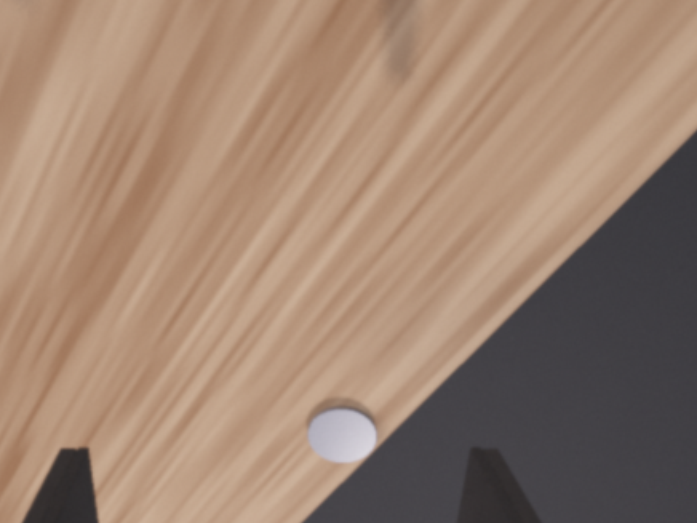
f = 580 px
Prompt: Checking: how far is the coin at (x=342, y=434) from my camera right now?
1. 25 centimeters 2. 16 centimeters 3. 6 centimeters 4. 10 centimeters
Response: 2

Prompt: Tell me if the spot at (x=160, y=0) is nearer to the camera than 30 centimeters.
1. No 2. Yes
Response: 2

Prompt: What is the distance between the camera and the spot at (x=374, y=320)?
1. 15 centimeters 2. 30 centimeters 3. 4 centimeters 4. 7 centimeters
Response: 1

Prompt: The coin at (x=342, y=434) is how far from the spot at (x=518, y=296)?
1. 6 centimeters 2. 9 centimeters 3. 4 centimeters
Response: 1

